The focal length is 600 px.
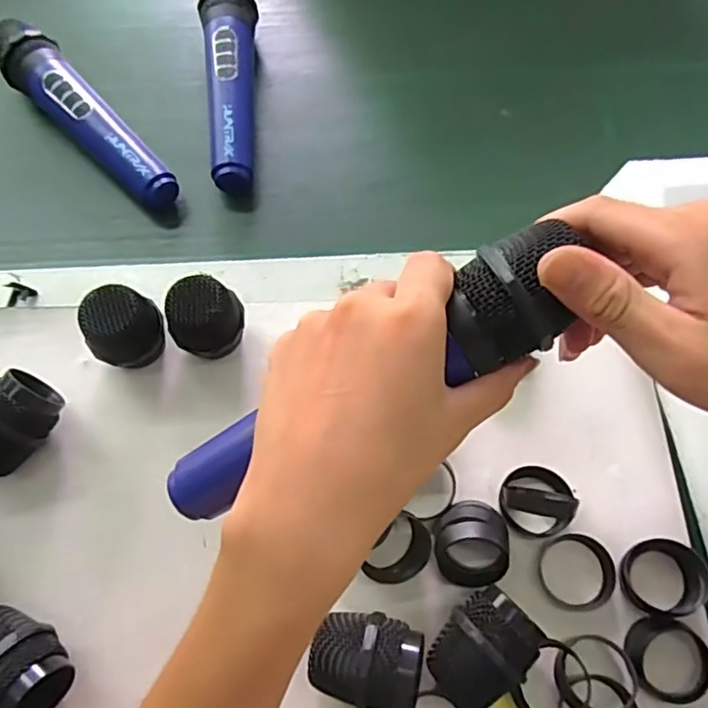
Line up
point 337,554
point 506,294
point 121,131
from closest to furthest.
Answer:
point 337,554
point 506,294
point 121,131

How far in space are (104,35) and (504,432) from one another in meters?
0.507

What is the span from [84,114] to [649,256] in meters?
0.420

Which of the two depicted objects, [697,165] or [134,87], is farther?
[134,87]

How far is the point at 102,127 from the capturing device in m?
0.456

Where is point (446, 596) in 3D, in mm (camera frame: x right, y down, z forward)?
(56, 147, 360)

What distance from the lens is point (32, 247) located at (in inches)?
17.72

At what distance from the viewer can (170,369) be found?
1.341 ft

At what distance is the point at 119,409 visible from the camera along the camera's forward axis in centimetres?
39.5

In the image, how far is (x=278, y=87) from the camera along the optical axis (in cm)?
52.3

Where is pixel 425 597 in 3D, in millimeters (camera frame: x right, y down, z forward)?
(43, 147, 359)

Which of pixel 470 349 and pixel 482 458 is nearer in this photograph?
pixel 470 349

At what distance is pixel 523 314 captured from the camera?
0.754 feet

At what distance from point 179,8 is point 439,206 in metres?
0.320

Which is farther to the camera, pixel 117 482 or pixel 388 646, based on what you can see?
pixel 117 482

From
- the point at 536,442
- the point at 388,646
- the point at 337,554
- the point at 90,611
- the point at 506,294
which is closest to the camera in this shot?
the point at 337,554

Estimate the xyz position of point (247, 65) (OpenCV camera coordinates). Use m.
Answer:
(-0.087, -0.234, 0.491)

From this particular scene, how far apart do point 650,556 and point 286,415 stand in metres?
0.285

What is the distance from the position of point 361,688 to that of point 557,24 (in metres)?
0.568

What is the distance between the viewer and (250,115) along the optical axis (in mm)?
491

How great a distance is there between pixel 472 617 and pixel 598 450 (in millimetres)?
145

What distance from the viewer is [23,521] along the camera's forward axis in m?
0.367

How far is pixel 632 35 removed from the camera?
0.534 m
